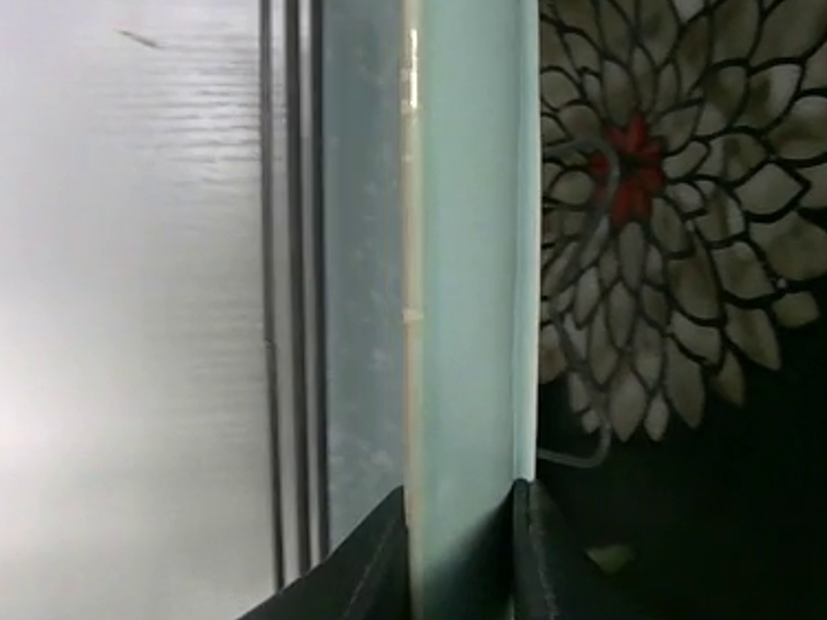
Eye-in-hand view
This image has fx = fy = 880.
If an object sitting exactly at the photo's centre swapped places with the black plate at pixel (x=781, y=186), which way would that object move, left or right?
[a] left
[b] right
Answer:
[b]
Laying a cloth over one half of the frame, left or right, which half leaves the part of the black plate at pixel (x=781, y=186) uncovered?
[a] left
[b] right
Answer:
[a]
